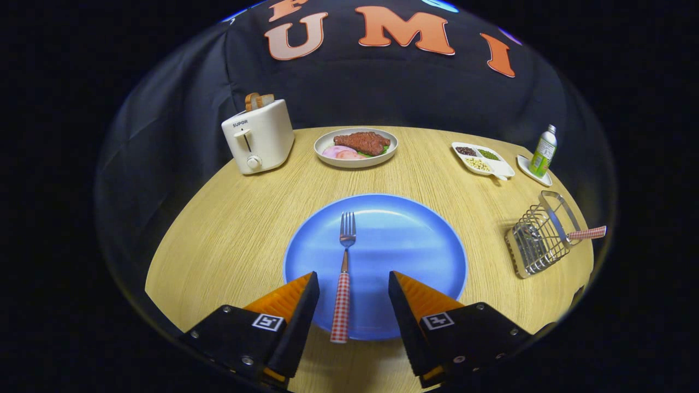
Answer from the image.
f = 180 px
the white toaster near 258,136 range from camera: 29.8 cm
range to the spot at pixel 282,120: 35.7 cm
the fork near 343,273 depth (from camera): 16.7 cm
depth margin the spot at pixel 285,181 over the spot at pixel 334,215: 10.4 cm
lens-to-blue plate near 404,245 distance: 20.7 cm
